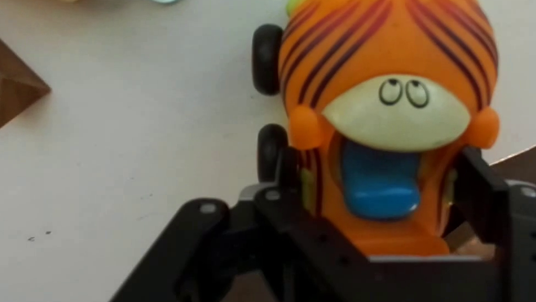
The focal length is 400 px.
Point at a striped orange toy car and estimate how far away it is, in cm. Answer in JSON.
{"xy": [393, 118], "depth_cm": 12.3}
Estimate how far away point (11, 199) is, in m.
0.197
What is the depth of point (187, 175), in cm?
20.8
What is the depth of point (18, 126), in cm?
18.6
